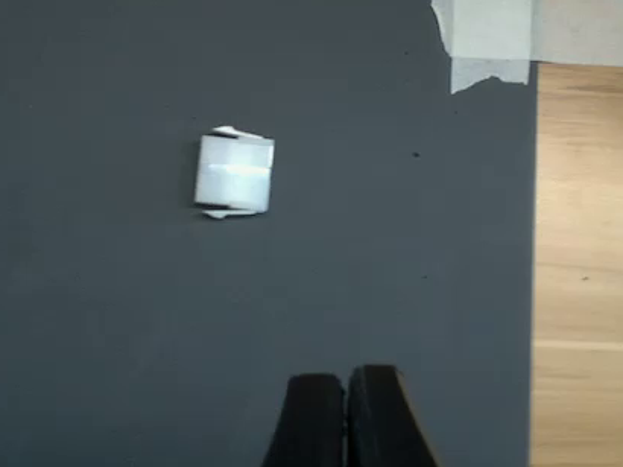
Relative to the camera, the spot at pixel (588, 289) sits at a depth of 13.7 inches.
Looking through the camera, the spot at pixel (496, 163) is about 13.7 inches away.
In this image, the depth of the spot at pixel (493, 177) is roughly 13.7 inches.
